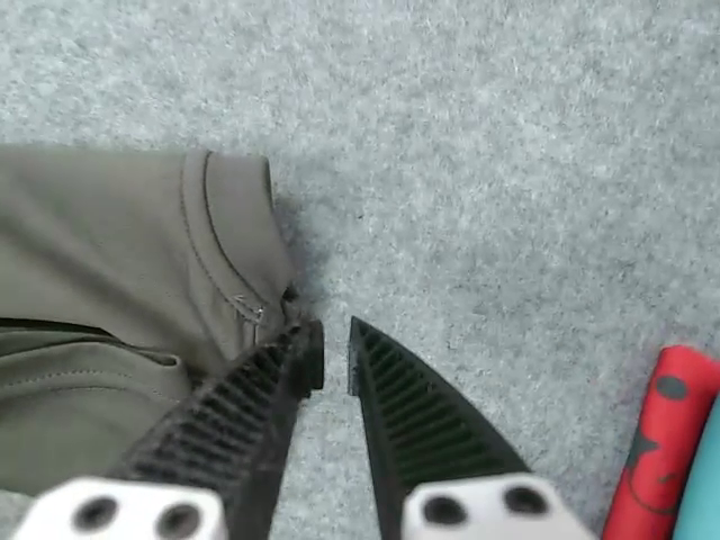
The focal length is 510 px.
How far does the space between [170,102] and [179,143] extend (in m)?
0.01

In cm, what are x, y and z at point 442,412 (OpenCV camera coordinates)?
(1.7, 2.8, 9.8)

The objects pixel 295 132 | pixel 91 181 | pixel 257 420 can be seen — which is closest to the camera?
pixel 257 420

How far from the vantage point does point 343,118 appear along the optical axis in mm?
193

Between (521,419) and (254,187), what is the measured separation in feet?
0.44

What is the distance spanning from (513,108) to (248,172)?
0.341ft

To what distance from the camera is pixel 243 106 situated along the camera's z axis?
0.19 meters

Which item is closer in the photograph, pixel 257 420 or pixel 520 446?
pixel 257 420

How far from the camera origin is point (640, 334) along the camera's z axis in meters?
0.20

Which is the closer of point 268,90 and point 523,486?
point 523,486

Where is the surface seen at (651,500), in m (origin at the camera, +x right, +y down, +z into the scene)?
(0.110, 0.087, 0.189)

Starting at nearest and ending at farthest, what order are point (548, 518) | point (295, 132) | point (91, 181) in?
1. point (548, 518)
2. point (91, 181)
3. point (295, 132)

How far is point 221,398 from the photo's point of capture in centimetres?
9.9

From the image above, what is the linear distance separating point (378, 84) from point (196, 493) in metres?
0.16

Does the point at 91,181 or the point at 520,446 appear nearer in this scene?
the point at 91,181

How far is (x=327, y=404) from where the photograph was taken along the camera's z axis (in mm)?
196

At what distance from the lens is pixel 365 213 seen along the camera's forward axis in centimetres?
19.5

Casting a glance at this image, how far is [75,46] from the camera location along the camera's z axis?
18.8cm

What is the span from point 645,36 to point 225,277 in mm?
183

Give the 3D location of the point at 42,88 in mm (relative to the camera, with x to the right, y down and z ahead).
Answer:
(-114, -64, 187)

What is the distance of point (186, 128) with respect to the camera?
19.0 centimetres

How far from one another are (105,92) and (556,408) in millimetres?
208

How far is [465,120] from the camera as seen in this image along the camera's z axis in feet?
0.64
